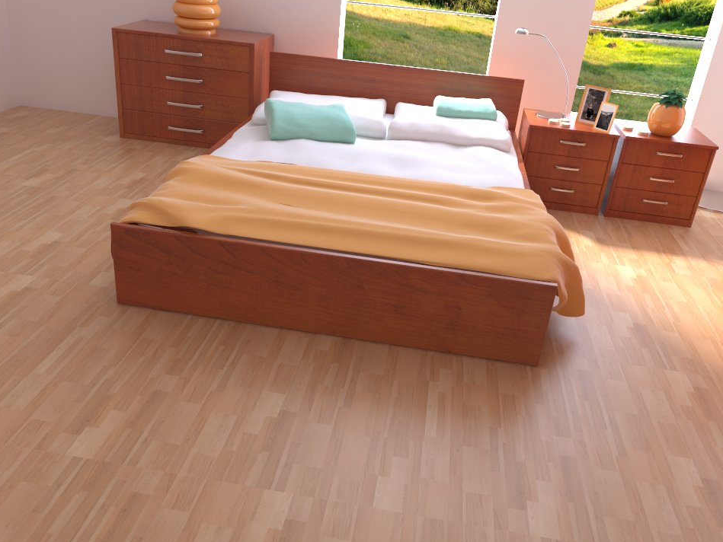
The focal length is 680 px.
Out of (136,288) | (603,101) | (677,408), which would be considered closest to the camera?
(677,408)

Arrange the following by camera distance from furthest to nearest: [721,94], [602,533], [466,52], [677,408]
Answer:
1. [466,52]
2. [721,94]
3. [677,408]
4. [602,533]

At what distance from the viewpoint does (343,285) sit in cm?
215

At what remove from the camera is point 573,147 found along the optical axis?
3373mm

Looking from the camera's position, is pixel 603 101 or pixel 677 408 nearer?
pixel 677 408

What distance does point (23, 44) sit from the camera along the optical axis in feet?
14.0

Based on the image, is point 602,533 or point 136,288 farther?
point 136,288

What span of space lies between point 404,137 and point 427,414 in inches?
69.0

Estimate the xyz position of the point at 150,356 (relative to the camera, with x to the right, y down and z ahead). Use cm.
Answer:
(-64, 26, 205)

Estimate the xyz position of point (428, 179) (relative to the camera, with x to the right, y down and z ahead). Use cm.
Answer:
(28, -38, 278)

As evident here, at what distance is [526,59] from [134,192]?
229 centimetres

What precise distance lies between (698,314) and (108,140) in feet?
10.5

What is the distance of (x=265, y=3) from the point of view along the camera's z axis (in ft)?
12.9

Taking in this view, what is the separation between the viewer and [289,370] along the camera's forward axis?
80.7 inches

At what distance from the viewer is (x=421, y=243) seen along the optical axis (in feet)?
7.18

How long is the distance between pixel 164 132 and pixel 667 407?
3065 millimetres

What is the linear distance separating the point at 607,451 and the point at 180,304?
4.60 ft

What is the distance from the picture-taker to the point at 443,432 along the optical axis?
6.09ft

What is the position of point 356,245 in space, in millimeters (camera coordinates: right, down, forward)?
(-15, -82, 2162)

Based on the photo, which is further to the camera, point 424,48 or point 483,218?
point 424,48

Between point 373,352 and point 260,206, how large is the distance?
635 mm

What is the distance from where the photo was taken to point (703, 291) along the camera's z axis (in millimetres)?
2801

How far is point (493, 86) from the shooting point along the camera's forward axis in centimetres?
373
